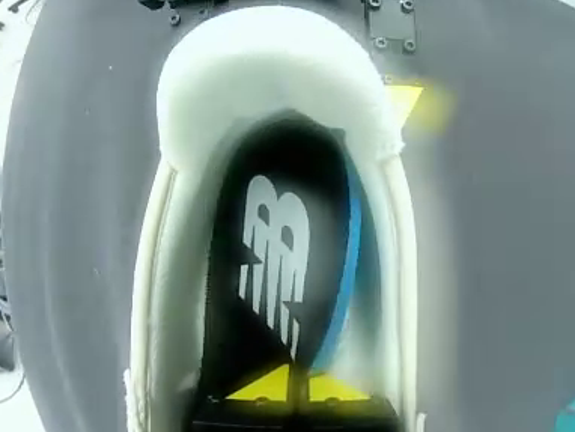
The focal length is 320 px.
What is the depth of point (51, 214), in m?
0.156
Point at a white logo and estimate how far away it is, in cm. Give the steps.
Pixel: (277, 235)
Edges: (248, 264), (306, 269)
Apparent size = √((306 - 248)² + (269 - 264)²) = 58 px
True size ≈ 2.1 cm
Distance from the camera = focal length × true size / apparent size = 320 × 2.1 / 58 = 11.6 cm
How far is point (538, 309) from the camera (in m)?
0.159
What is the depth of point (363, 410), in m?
0.081
